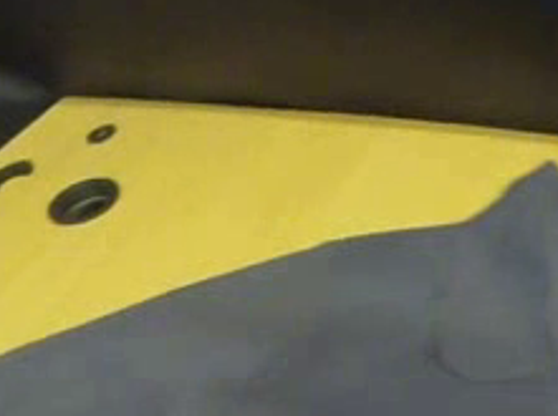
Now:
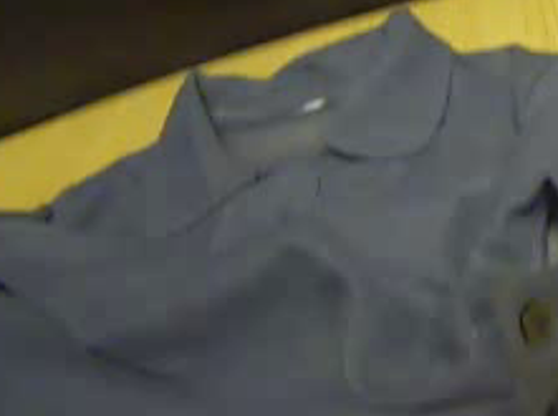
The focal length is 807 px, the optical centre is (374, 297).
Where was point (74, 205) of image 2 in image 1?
[359, 279]
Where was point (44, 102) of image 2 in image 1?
[306, 92]
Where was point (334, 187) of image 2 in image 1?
out of view
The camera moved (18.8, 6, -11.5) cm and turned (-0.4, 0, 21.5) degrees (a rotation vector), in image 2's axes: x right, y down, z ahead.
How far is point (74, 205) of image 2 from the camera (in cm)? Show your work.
Same point in image 1: (359, 279)
Lens distortion: too large to triangulate
Depth by eye ~ 54.2 cm
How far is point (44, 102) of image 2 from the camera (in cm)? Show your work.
Same point in image 1: (306, 92)
Lens distortion: too large to triangulate
Depth by eye ~ 65.3 cm
